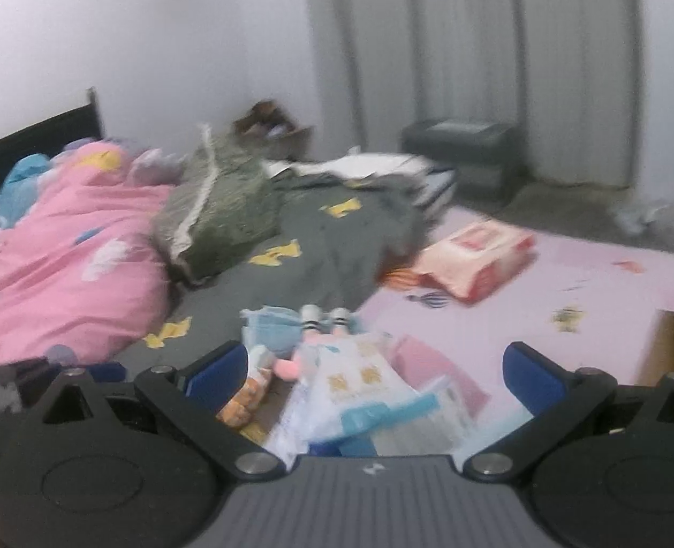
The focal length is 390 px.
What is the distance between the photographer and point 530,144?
7.075 ft

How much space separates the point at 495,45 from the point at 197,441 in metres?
2.549

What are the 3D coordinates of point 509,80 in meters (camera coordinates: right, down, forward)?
(1.012, -1.153, 2.039)

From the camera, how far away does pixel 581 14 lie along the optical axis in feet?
5.089

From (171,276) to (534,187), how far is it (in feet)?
7.147

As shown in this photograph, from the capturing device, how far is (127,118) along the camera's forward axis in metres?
2.168

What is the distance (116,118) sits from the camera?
2.104 meters

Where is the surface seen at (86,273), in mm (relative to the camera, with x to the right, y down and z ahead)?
(-387, 4, 535)

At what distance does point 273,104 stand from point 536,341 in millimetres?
2820

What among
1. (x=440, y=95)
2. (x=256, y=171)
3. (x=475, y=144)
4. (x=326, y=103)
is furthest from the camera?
(x=326, y=103)

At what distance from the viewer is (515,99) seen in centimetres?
208.3

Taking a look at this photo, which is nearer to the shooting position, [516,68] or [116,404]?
[116,404]

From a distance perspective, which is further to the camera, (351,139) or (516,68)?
(351,139)

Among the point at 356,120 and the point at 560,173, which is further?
the point at 356,120

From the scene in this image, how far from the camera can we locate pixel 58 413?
0.068 metres

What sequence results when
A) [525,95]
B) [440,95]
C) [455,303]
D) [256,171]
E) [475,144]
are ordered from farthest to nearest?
[440,95] → [525,95] → [475,144] → [256,171] → [455,303]

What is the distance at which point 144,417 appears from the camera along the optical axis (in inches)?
3.08

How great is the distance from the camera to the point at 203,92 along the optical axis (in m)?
2.569

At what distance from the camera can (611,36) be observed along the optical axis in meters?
1.506

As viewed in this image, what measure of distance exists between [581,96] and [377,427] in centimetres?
227.8

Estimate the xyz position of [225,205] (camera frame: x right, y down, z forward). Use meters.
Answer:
(-0.212, -0.127, 0.733)

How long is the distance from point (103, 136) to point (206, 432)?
8.455ft

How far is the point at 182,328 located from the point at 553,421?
0.526 meters
